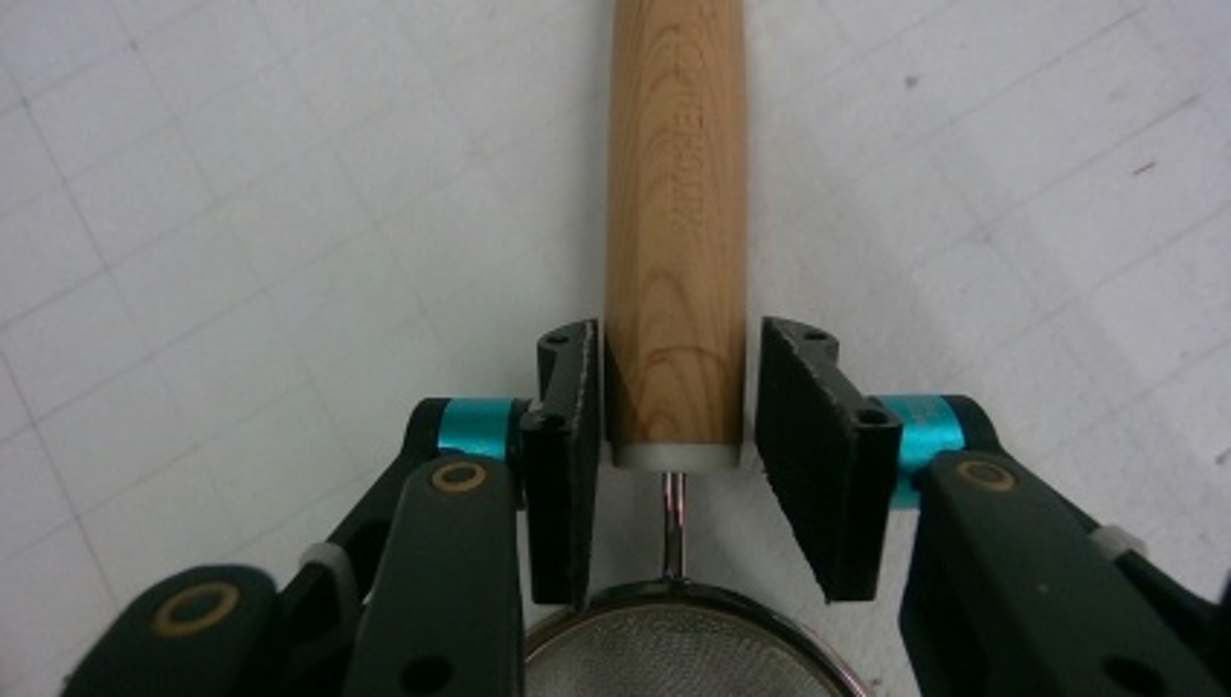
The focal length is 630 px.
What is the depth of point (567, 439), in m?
0.07
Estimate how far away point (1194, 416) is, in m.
0.11
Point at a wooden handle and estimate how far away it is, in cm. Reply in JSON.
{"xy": [677, 187], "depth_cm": 9.0}
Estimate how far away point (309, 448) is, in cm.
11.2
